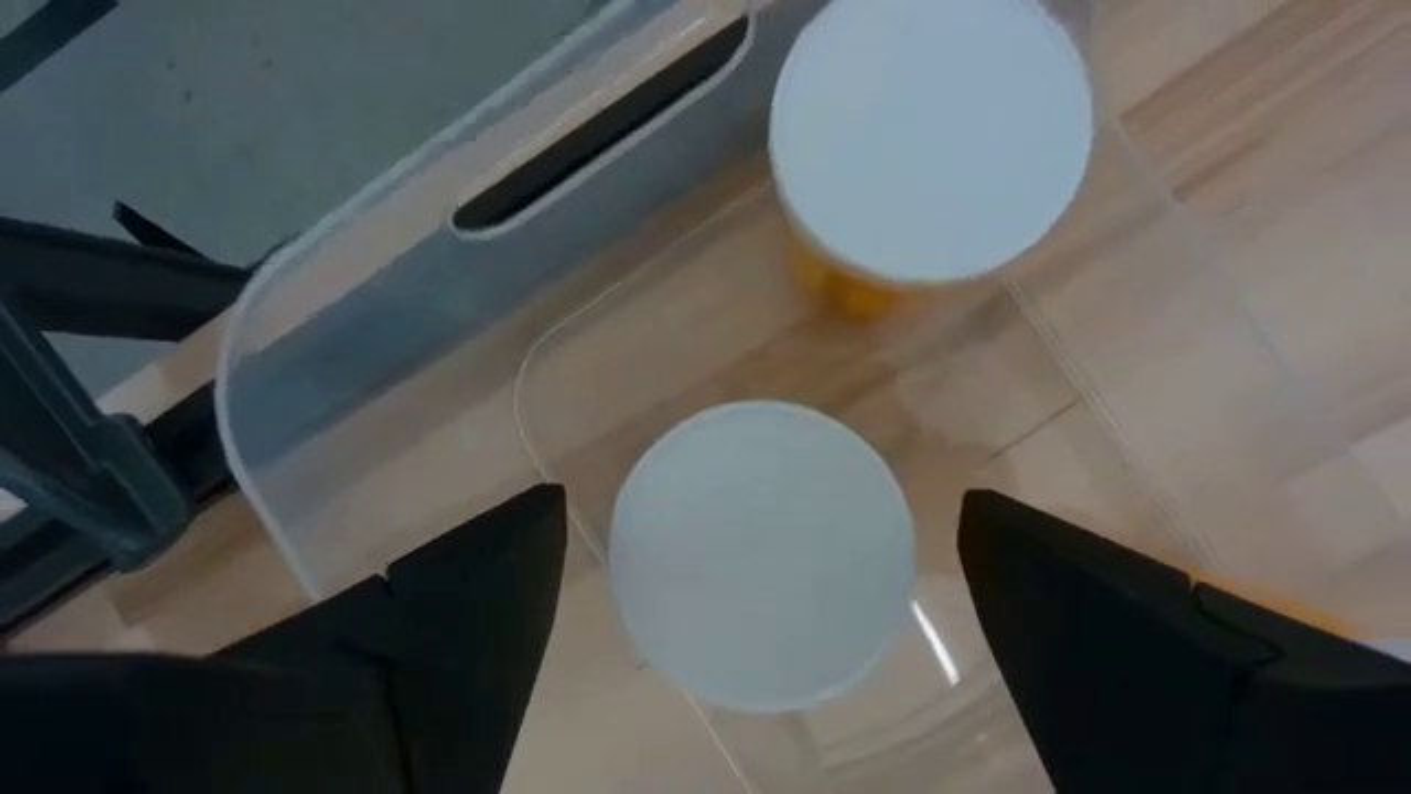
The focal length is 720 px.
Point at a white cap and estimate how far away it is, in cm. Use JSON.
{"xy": [933, 95], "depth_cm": 9.7}
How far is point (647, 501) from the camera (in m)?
0.099
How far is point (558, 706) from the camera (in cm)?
17.6
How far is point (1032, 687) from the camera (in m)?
0.088
